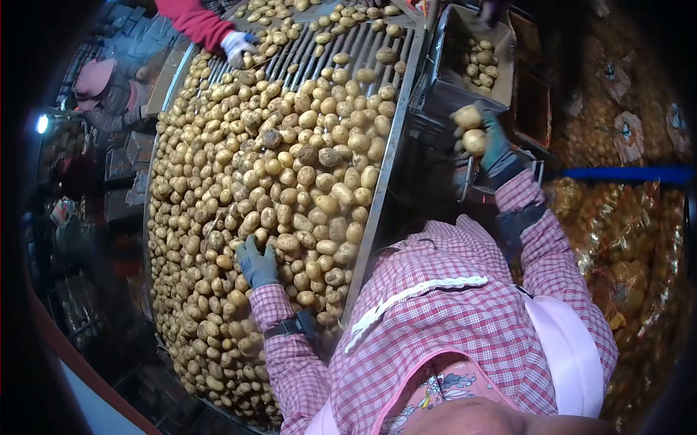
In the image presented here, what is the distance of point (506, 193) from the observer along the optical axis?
0.346 m

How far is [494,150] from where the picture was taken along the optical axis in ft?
1.158

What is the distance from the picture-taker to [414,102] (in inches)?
32.50

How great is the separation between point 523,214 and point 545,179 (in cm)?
131.5

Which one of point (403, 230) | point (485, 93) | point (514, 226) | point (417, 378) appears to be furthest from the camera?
point (403, 230)

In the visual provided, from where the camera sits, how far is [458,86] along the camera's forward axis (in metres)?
0.552

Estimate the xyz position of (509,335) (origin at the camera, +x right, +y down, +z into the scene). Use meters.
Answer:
(0.126, 0.089, 0.143)

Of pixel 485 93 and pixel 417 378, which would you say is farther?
pixel 485 93

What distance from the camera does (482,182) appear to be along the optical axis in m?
0.651

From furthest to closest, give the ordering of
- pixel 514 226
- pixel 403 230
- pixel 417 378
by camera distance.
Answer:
1. pixel 403 230
2. pixel 514 226
3. pixel 417 378

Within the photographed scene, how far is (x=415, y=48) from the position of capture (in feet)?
1.610

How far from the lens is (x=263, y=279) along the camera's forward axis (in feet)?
1.556

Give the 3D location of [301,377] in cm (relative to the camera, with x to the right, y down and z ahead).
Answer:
(-10.2, 25.2, 31.2)

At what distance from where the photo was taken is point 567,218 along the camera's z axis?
758 millimetres

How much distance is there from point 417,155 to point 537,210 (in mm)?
1184

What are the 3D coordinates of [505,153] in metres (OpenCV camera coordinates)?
(0.276, -0.147, 0.343)

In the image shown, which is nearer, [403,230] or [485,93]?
[485,93]

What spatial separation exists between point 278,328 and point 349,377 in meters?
0.288

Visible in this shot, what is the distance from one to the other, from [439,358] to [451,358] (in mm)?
12

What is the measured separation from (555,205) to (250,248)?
134.1 cm

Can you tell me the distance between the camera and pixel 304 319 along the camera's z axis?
1.560 feet

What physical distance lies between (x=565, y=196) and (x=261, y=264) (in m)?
1.357
